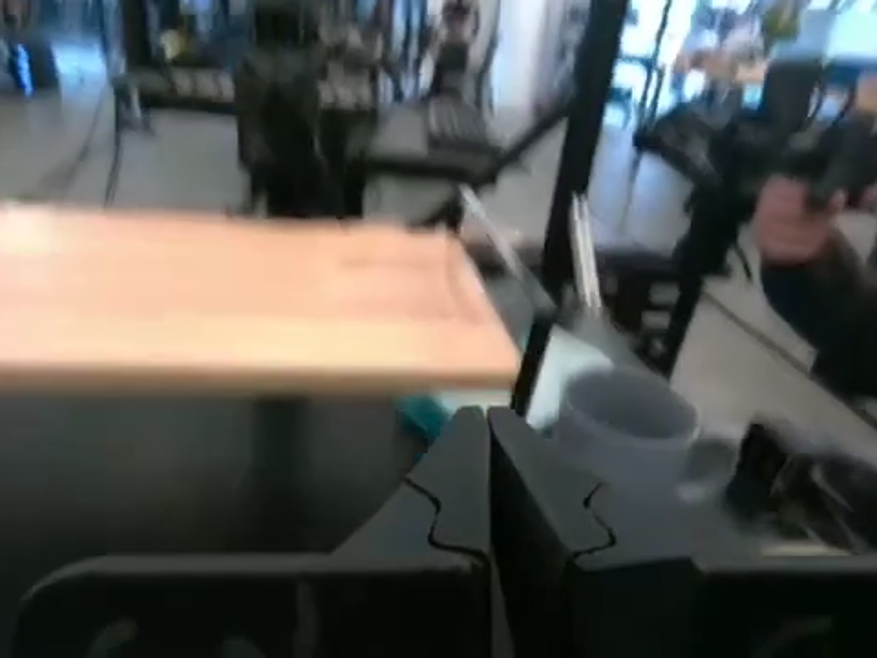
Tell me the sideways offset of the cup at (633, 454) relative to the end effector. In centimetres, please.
right 10.6 cm
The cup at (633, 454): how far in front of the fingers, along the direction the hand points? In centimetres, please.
20.5 cm
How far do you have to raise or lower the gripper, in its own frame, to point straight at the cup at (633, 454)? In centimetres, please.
down 12.8 cm
